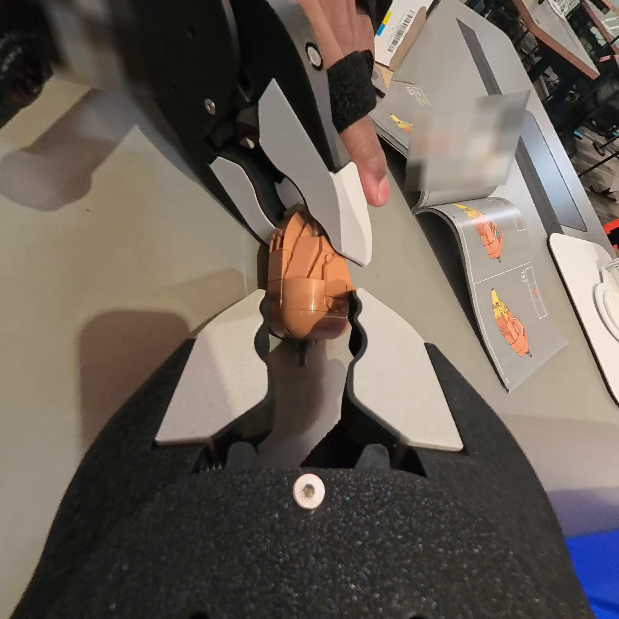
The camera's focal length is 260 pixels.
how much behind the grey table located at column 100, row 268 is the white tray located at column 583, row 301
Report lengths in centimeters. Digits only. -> 18.3
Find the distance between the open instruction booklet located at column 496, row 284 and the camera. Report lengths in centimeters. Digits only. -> 24.3
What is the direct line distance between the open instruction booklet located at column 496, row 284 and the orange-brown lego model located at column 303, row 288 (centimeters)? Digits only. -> 21.1
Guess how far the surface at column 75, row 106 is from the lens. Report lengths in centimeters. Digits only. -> 15.7
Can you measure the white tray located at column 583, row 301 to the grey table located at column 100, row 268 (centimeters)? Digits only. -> 48.0
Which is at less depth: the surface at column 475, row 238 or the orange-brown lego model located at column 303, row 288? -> orange-brown lego model located at column 303, row 288
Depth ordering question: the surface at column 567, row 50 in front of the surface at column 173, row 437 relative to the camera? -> Nope.
